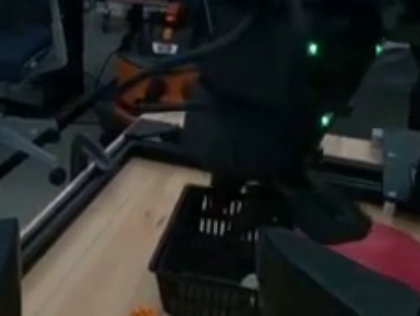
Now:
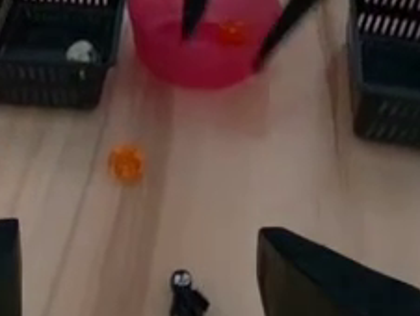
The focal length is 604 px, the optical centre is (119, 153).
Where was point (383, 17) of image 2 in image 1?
out of view
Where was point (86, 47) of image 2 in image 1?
[255, 279]
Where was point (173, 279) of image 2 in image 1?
out of view
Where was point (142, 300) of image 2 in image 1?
out of view
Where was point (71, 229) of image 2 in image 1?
out of view
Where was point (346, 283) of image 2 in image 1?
on the gripper
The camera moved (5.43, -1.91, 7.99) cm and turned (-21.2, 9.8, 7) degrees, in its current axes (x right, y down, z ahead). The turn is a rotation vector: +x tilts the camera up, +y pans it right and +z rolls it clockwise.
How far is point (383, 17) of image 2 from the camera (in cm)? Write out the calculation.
In image 1: out of view, so can't triangulate
Estimated depth ≈ 49.0 cm
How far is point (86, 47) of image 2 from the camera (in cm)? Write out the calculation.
In image 1: (255, 279)
Lens distortion: small
With the camera's turn undone = (255, 279) rotated by (21.2, -9.8, -7) degrees = (149, 42)
Shift in x = 149 - 86 = 63 px
Pixels from centre = 149 - 119 = 30 px
Depth = (focal length * move right - pixels from centre * move ahead) / shift = (604 * 5.43 - 30 * 7.99) / 63 = (3279.72 - 239.7) / 63 = 3040.02 / 63 = 48.3 cm
